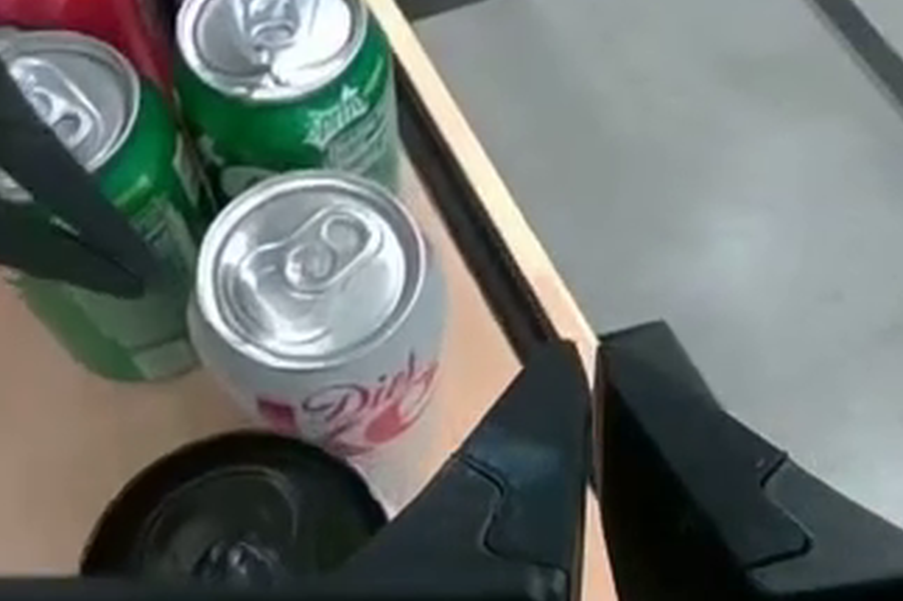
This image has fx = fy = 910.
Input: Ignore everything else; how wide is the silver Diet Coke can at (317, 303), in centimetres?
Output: Roughly 7.1cm.
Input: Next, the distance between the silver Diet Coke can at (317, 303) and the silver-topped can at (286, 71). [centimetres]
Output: Roughly 6.9cm.
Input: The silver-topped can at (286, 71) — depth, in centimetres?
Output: About 24.7cm from the camera.
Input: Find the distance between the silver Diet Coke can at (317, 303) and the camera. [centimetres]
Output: Its depth is about 21.6cm.
